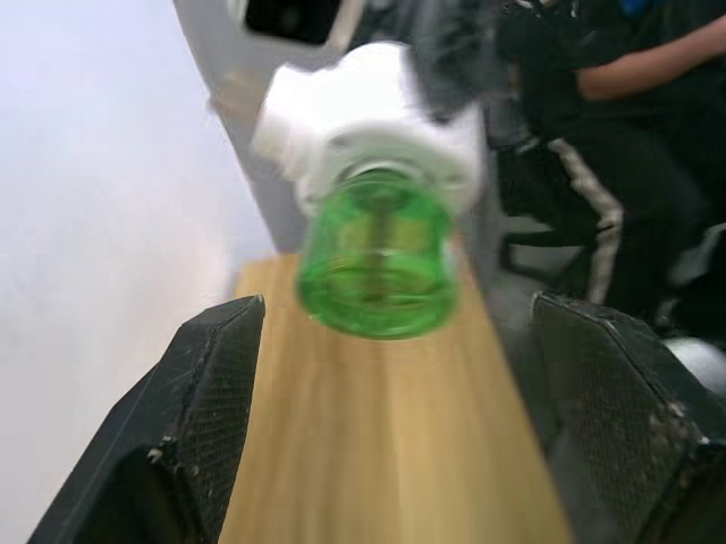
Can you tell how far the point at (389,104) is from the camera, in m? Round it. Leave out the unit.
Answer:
0.12
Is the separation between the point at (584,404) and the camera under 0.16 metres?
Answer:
Yes
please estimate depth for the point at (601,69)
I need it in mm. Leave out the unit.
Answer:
918
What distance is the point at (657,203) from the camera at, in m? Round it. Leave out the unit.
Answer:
0.89
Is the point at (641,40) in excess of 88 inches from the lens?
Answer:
No
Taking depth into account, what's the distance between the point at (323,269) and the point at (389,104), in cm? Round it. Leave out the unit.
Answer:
5
